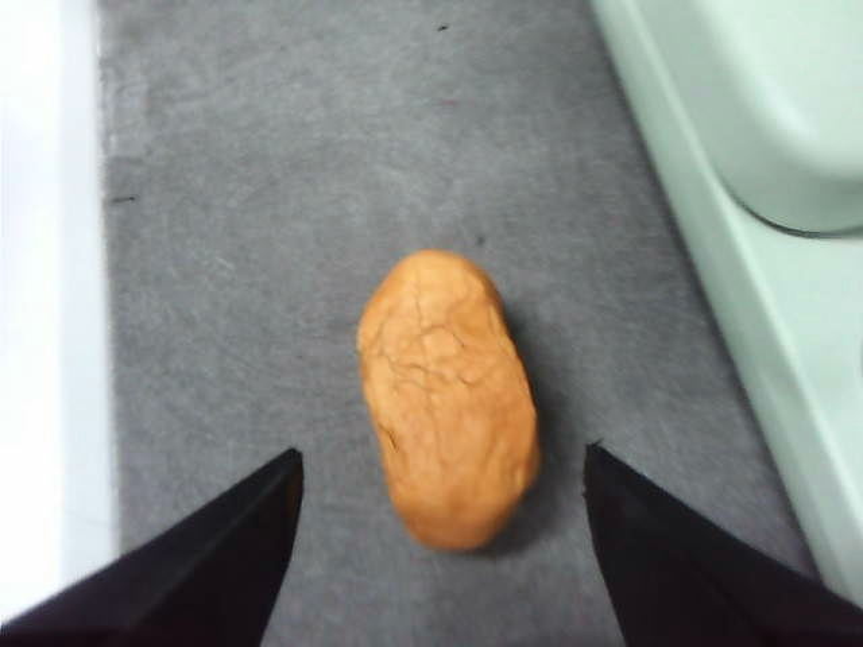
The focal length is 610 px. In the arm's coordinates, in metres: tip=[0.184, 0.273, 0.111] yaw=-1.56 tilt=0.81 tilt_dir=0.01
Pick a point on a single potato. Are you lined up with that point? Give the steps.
Single potato: at (448, 394)
Spot straight below the gripper: (443, 502)
Error right in the picture: about 0.000 m
Error up in the picture: about 0.029 m
Picture right, in the arm's axes = (cos(yaw), sin(yaw)) = (cos(-1.56), sin(-1.56)) = (0.011, -1.000)
Picture up, in the arm's axes = (-sin(yaw), cos(yaw)) = (1.000, 0.011)
Move = error right * picture right + error up * picture up = 0.000 * (0.011, -1.000) + 0.029 * (1.000, 0.011) = (0.029, 0.000) m
Target = tip + move = (0.184, 0.273) + (0.029, 0.000) = (0.213, 0.273) m
Length of the move = sqrt(0.029^2 + 0.000^2) = 0.029 m
Lined up (within 0.02 m)? 0.029 >= 0.02, so no
